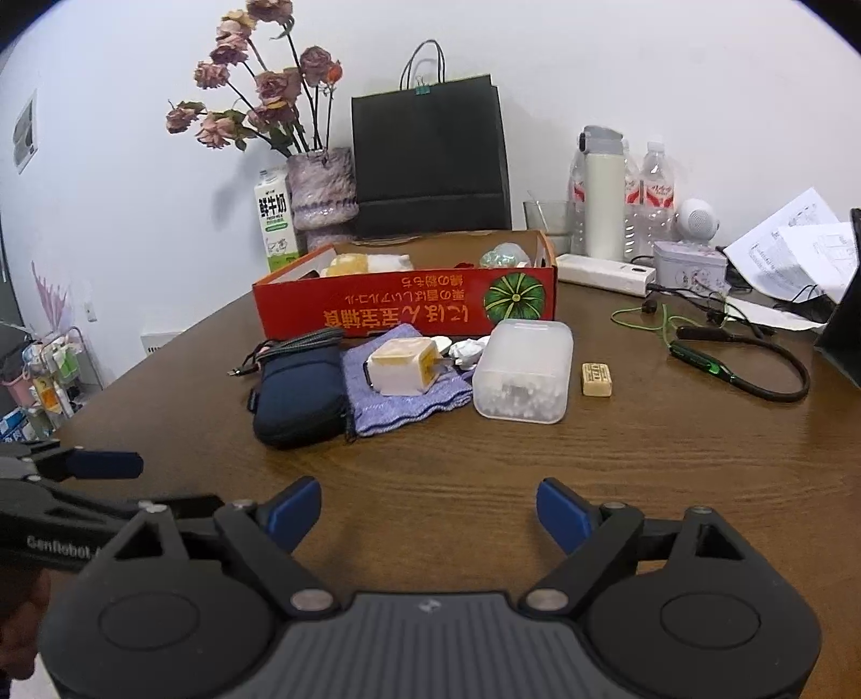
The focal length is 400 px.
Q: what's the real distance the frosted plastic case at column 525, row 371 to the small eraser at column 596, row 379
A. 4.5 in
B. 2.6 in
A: B
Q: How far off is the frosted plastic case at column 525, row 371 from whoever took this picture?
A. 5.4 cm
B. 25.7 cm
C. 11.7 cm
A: B
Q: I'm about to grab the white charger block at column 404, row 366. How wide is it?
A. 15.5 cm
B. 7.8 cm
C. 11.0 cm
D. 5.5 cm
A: D
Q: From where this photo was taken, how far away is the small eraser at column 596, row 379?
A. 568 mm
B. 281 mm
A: B
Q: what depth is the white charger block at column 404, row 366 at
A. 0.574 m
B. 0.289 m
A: B
